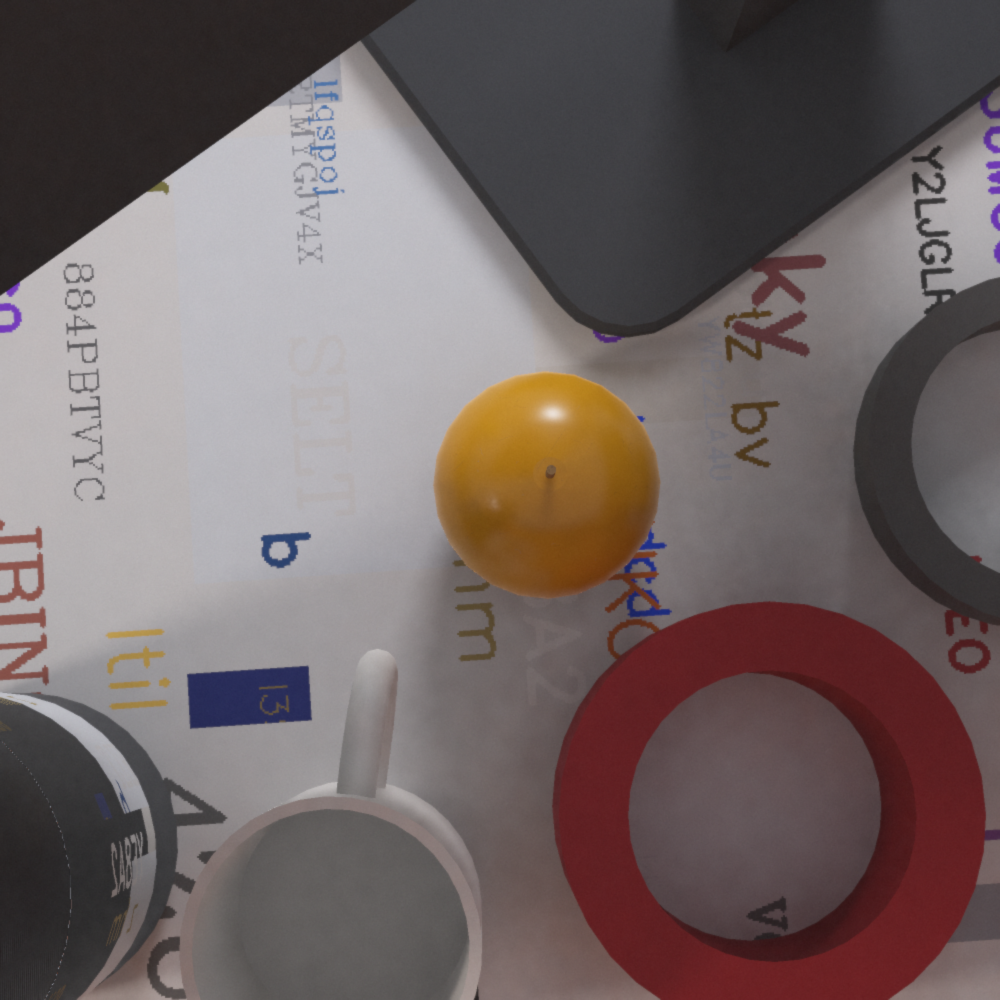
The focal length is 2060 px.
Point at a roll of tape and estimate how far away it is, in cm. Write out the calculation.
Position in the image: (903, 863)
Opposite edges: (553, 800), (984, 800)
Span in the image = 984 − 553 = 431 px
Real span ≈ 11.4 cm
Depth = focal length × real span / span in the image = 2060 × 11.4 / 431 = 54.5 cm
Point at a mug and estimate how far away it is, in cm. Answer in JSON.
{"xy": [340, 886], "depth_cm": 58.4}
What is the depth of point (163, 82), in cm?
40.8
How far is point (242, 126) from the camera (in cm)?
60.9
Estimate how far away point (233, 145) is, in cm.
60.8
